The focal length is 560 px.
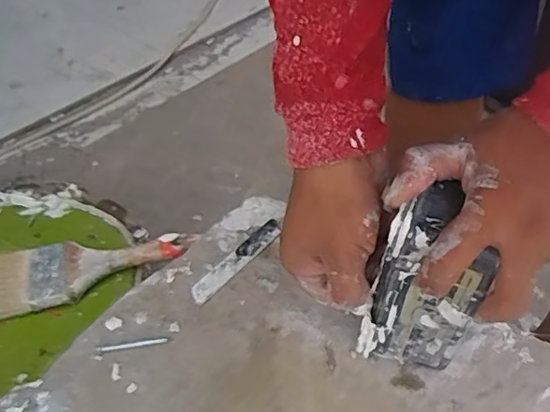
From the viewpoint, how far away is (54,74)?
118.8cm

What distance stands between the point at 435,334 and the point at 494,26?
29.8 cm

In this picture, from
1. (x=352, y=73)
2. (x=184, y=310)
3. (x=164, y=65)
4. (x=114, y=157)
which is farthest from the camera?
(x=164, y=65)

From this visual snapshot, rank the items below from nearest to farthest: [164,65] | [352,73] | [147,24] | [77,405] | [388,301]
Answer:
[352,73] → [388,301] → [77,405] → [164,65] → [147,24]

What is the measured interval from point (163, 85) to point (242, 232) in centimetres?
78.1

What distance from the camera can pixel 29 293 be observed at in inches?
21.30

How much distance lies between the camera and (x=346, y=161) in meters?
0.32

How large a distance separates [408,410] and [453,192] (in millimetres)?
170

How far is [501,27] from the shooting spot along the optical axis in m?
0.49

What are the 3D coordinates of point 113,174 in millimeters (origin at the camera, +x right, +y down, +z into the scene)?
(-265, -50, 991)

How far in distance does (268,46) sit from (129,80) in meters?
0.29

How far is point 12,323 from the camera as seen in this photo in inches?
21.15

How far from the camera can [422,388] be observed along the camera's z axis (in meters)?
0.38

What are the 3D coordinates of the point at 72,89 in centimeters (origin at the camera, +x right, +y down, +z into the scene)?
(-38.5, -22.3, 116.8)

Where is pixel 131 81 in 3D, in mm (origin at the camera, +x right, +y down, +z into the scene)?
(-282, -248, 1198)

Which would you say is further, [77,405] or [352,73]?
[77,405]

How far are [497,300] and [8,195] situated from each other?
562mm

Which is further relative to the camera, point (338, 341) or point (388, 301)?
point (338, 341)

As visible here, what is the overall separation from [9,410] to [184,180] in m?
0.61

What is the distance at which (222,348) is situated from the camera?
413mm

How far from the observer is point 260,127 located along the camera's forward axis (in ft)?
3.41

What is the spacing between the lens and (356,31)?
302 mm

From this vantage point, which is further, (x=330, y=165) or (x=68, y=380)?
(x=68, y=380)
